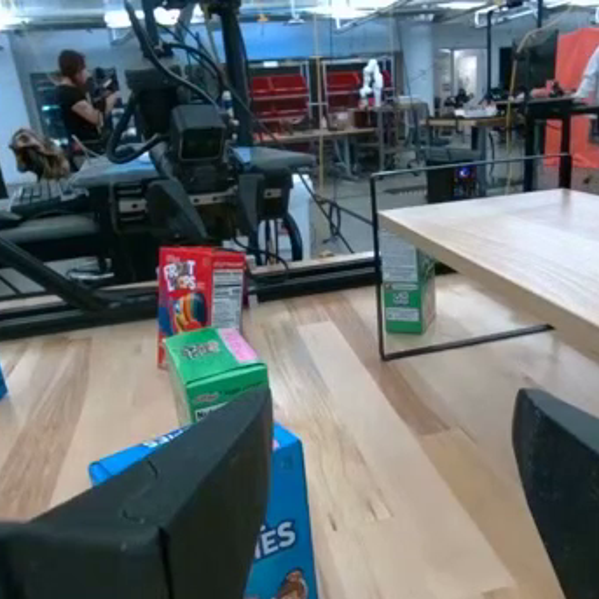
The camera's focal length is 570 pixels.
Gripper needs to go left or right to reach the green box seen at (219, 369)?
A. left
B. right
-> A.
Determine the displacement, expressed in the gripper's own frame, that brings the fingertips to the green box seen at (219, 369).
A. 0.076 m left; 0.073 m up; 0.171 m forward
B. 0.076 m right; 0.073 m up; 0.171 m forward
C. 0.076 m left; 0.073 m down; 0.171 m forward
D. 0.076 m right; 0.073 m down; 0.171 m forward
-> C.
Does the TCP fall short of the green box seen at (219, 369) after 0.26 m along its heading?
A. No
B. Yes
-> A.
